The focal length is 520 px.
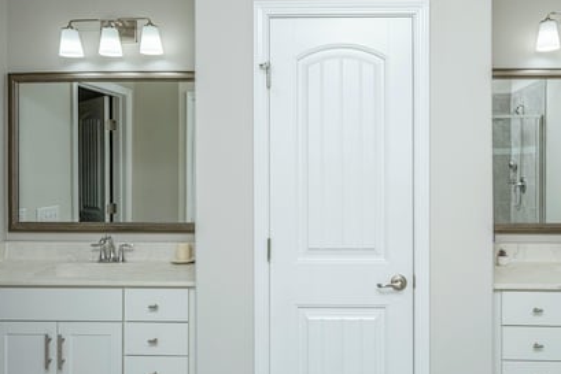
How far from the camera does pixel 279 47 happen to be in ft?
7.49

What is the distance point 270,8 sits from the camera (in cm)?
227

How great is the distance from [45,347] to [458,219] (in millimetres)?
1979

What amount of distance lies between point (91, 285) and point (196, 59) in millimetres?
1153

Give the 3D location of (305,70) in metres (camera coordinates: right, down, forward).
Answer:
(0.11, -0.51, 2.28)

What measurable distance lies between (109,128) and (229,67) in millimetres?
1133

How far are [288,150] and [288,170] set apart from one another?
0.29ft

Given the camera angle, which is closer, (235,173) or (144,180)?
(235,173)

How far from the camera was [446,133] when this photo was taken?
7.16 feet

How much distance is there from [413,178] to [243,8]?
105 centimetres

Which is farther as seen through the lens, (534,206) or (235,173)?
(534,206)

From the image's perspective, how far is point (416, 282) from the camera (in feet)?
7.28

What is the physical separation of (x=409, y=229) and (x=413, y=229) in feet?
0.06

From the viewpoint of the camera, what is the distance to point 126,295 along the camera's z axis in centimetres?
253

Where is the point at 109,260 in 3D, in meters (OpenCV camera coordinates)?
(-0.95, 0.41, 3.09)

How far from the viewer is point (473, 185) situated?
2172 millimetres

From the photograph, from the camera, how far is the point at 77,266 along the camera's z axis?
10.1ft

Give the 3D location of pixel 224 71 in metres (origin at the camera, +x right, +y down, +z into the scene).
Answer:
(-0.24, -0.50, 2.31)

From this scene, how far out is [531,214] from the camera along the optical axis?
2.76 m

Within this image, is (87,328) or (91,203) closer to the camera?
(87,328)

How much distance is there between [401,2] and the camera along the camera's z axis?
7.17 feet
